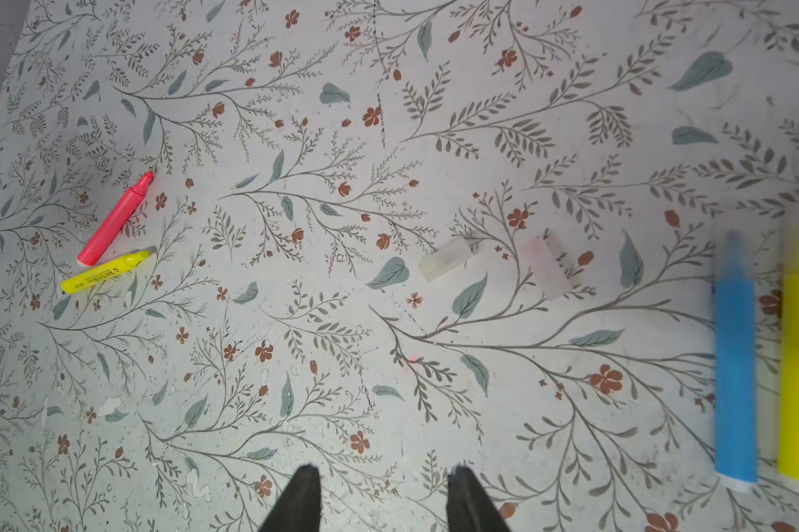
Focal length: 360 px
When the pinkish pen cap near (547, 267) is dragged toward the photo's centre, which side of it leads, left or right?
left
From the camera's view, which way, right or left, would the gripper need to slide to meet the whitish pen cap near (447, 260)?
right
To move the pinkish pen cap near (547, 267) off the picture by the shortest route, should it be slid right or left?
right
